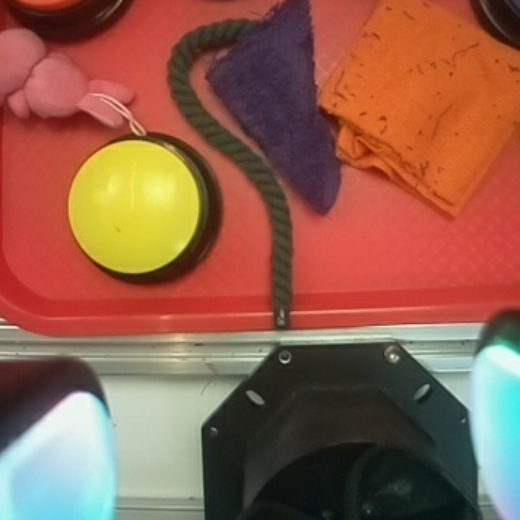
From this photo, how wide is the orange cloth at (x=437, y=92)? Give it in centimetres. 10.5 cm.
What's the length of the vector from the dark purple knitted cloth at (x=276, y=92) to the red tray at (x=437, y=268)? Give it in centimetres. 13.9 cm.
